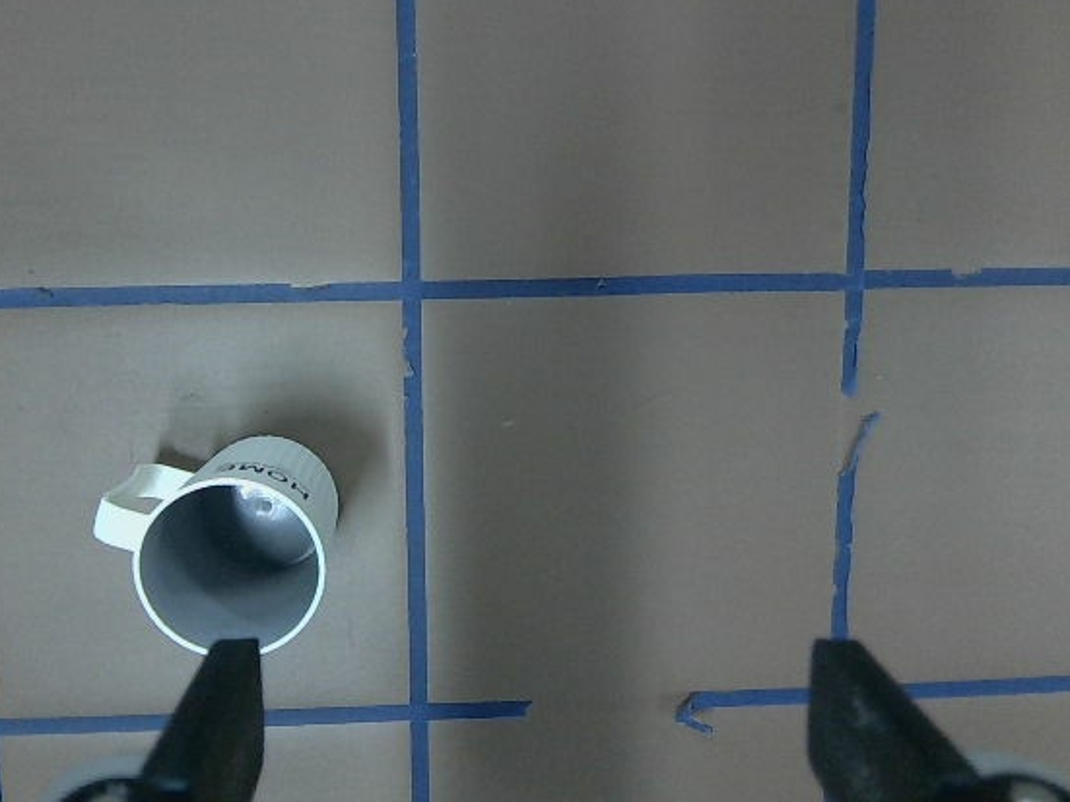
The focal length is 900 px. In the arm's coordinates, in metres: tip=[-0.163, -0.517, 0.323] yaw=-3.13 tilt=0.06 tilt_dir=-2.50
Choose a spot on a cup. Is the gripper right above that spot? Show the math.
Cup: pixel (237, 552)
Going straight down, the gripper lands at: (457, 399)
Gap right in the image ≈ -0.122 m
Gap up in the image ≈ -0.082 m
Image right, in the arm's axes = (cos(yaw), sin(yaw)) = (cos(-3.13), sin(-3.13)) = (-1.000, -0.012)
Image up, in the arm's axes = (-sin(yaw), cos(yaw)) = (0.012, -1.000)
Move = gap right × image right + gap up × image up = -0.122 × (-1.000, -0.012) + (-0.082) × (0.012, -1.000) = (0.121, 0.083) m
New position = tip + move = (-0.163, -0.517) + (0.121, 0.083) = (-0.042, -0.434) m
Distance to move = √(0.121² + 0.083²) = 0.147 m
Lined up (within 0.02 m)? 0.147 ≥ 0.02, so no
